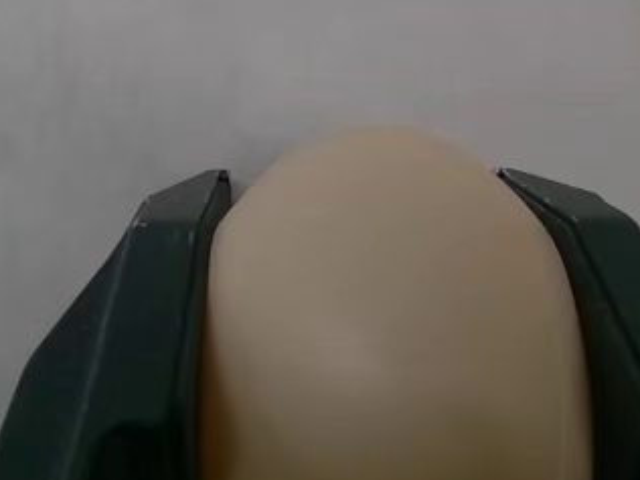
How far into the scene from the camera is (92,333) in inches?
2.59

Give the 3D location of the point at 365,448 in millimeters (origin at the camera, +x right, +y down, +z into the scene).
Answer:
(4, 17, 66)

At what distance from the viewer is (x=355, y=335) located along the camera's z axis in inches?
2.62

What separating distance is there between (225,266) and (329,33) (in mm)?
60

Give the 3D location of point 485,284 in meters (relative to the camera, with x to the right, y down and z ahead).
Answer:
(0.014, 0.004, 0.071)

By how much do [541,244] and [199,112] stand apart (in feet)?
0.185

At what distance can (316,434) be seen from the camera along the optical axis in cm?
6.6

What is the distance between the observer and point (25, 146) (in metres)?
0.108

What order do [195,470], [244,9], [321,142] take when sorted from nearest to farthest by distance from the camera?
[195,470] < [321,142] < [244,9]

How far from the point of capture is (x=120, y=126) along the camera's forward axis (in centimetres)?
11.1

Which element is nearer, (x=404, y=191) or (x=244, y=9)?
(x=404, y=191)

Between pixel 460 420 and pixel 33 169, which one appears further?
pixel 33 169

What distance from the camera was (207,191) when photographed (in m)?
0.096

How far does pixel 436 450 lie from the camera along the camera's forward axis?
6.6 cm

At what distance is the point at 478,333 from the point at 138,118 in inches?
2.50

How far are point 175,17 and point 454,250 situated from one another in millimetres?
69

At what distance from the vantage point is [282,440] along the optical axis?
0.066m
